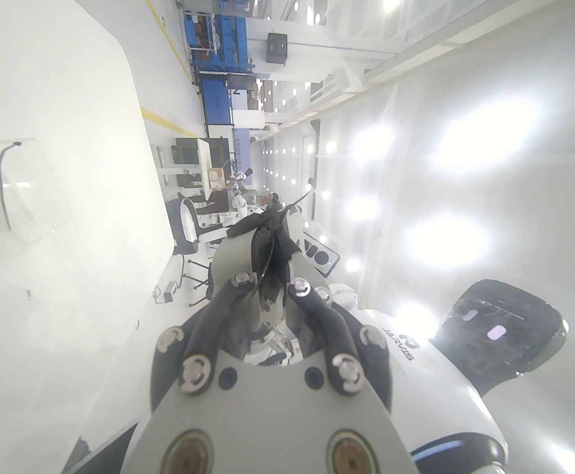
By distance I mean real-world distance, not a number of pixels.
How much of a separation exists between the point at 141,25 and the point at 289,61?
3.179 m

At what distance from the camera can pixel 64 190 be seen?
0.888ft

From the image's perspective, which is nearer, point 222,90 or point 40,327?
point 40,327

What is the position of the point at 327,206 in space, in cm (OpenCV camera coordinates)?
(158.1, -89.3, 623.0)

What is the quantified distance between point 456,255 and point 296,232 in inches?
129.79

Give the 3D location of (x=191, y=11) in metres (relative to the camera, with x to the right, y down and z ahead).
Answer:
(-1.897, -4.962, 4.447)

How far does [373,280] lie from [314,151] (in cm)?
434.4

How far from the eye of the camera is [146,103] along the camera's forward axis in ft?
7.417

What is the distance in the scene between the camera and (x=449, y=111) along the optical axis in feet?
8.333

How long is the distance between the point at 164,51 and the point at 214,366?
4.484m

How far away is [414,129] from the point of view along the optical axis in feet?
10.047

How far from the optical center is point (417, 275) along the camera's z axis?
134.38 inches

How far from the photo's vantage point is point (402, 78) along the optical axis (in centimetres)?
337.9

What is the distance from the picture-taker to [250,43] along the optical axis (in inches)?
182.21

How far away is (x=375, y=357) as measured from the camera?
0.252 ft

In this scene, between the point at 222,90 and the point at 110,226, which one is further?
the point at 222,90

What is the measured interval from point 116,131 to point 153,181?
17.6 centimetres

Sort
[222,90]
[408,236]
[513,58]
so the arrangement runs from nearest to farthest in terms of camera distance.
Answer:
[513,58] < [408,236] < [222,90]

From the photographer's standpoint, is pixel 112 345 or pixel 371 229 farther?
pixel 371 229

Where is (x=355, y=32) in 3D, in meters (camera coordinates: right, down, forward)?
(1.607, -4.134, 4.074)

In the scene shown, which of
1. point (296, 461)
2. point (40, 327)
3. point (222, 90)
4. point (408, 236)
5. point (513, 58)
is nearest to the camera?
point (296, 461)

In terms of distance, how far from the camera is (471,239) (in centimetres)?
233.9

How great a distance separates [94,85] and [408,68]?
4.375 m
